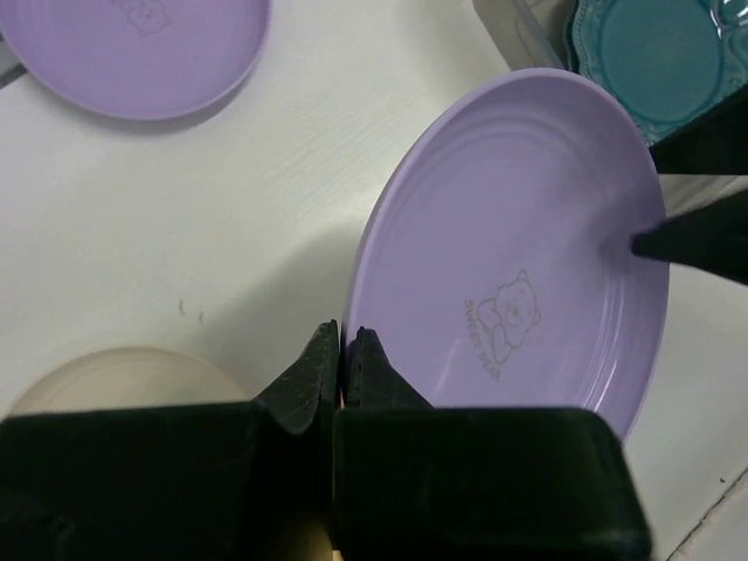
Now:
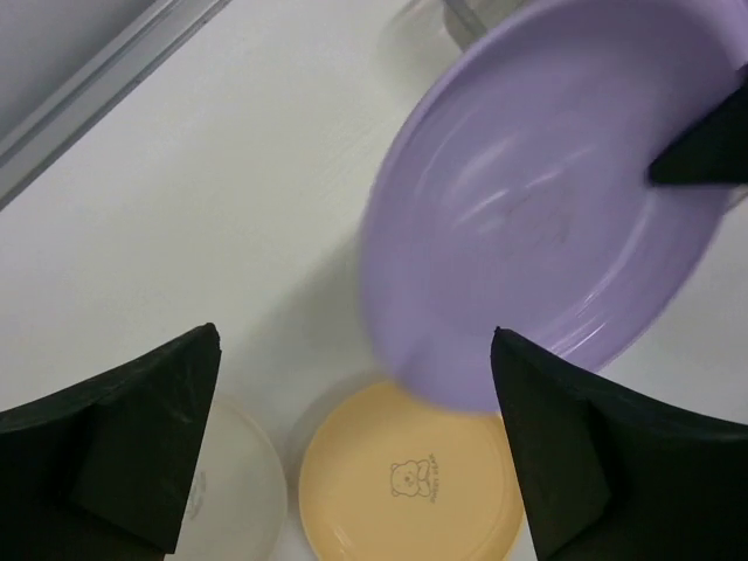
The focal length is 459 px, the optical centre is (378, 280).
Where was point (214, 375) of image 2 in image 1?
on the gripper
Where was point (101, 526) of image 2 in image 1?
on the gripper
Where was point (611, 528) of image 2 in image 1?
on the gripper
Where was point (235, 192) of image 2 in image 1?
[238, 138]
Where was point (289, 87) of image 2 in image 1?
[307, 34]
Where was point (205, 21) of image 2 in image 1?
out of view
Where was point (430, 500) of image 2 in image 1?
hidden
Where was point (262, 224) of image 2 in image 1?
[265, 177]
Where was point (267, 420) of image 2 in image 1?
[251, 390]
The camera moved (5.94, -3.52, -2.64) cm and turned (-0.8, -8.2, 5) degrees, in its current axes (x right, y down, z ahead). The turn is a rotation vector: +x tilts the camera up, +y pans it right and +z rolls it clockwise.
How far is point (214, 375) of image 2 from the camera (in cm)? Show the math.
Match in image 1: it moves with the camera, so can't triangulate
Depth ≈ 14.4 cm
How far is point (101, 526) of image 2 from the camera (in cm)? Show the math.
Match in image 1: it moves with the camera, so can't triangulate
Depth ≈ 8.4 cm
